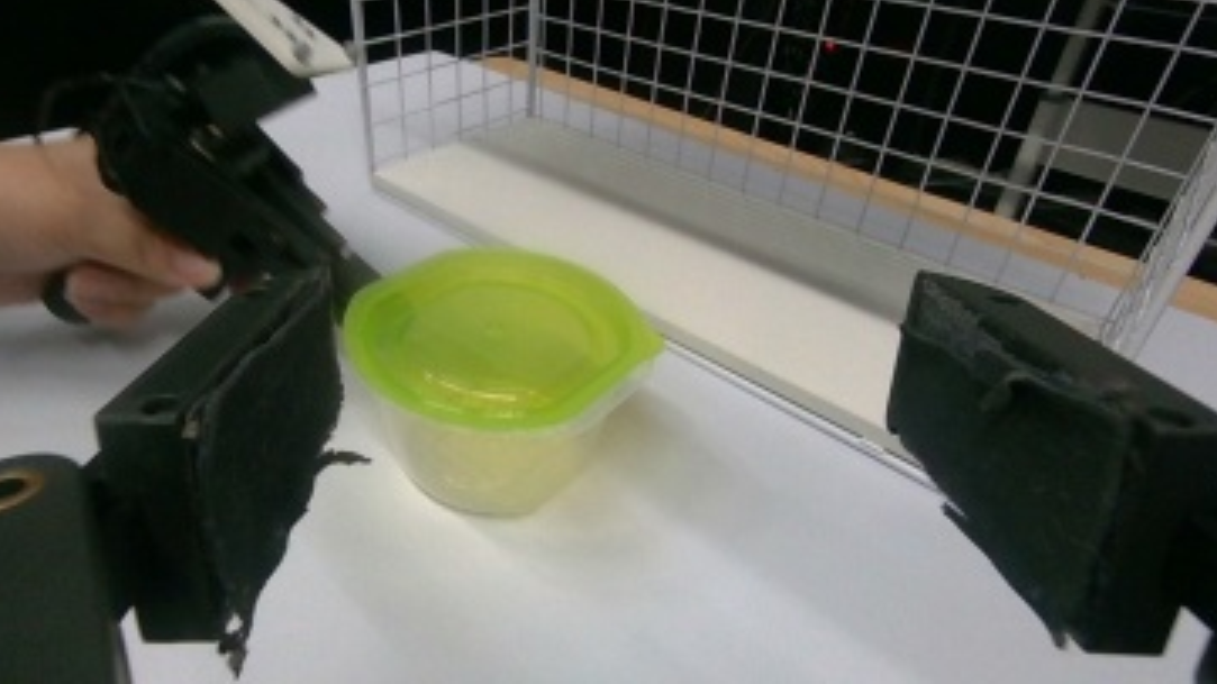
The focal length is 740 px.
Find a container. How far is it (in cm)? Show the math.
Pixel: (500, 345)
Opposite edges: (396, 454), (582, 268)
Apparent span = sqrt((582 - 396)**2 + (454 - 268)**2) = 263 px
True span ~ 10.2 cm
Depth = focal length * true span / apparent span = 740 * 10.2 / 263 = 28.7 cm
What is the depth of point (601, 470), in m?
0.289
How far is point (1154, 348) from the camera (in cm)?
37.9
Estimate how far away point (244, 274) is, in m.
0.279
